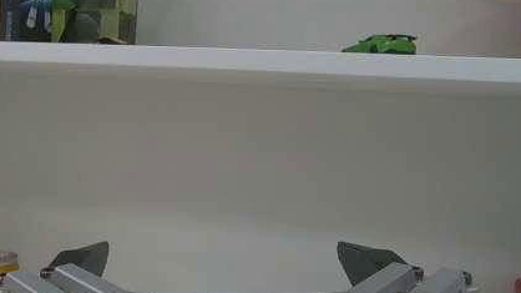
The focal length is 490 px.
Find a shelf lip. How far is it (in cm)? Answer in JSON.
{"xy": [405, 72], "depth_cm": 38.3}
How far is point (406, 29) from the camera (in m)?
0.601
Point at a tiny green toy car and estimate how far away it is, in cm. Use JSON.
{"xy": [380, 44], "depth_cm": 42.9}
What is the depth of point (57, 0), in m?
0.569
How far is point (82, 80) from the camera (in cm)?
69.8
